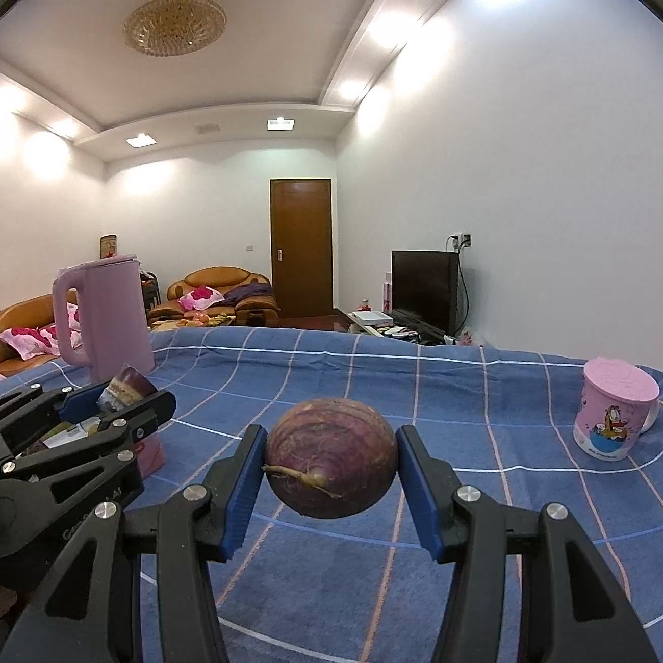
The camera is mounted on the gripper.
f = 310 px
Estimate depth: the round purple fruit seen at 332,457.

About 9.4 cm.

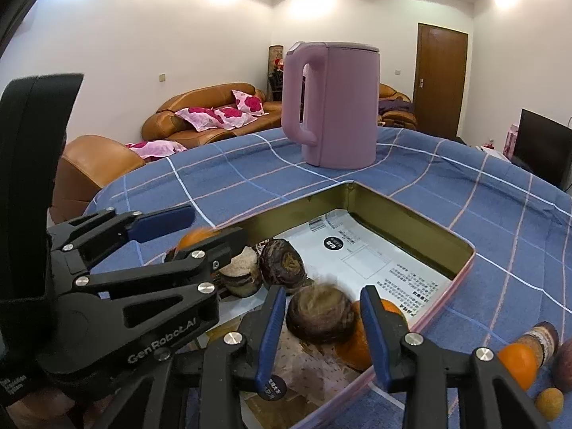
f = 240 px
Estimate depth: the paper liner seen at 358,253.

About 22.9 cm.

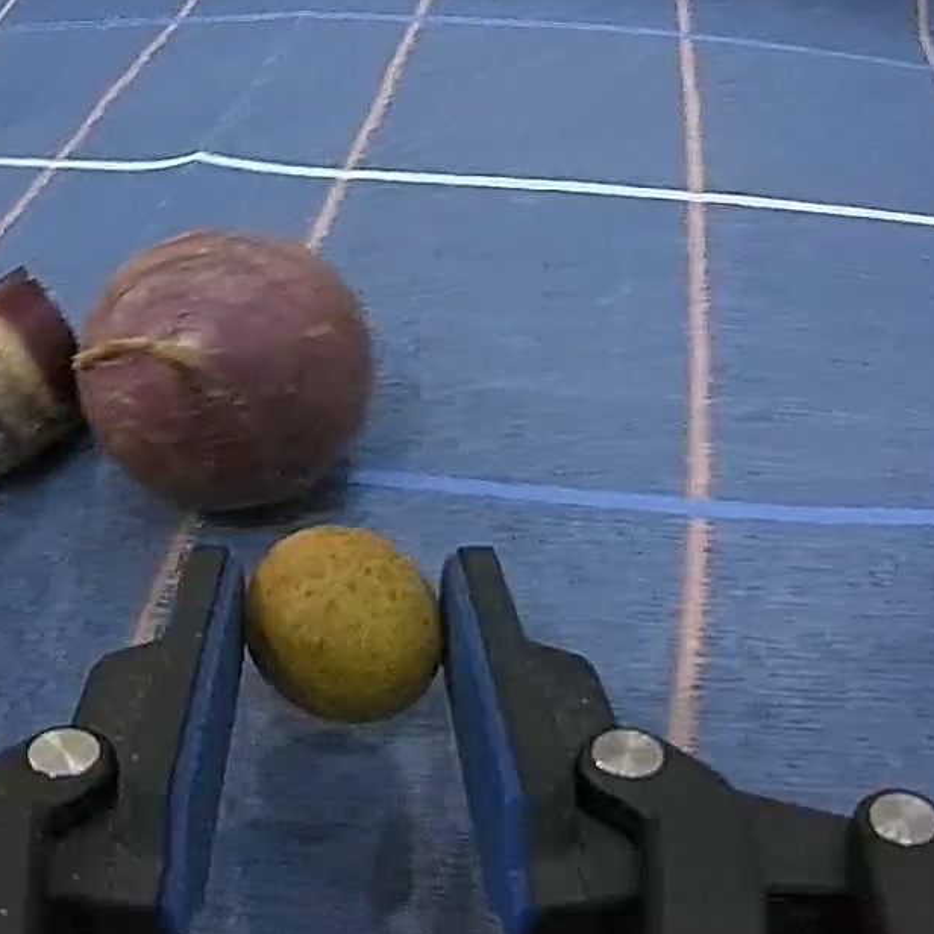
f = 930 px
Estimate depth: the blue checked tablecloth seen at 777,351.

About 17.6 cm.

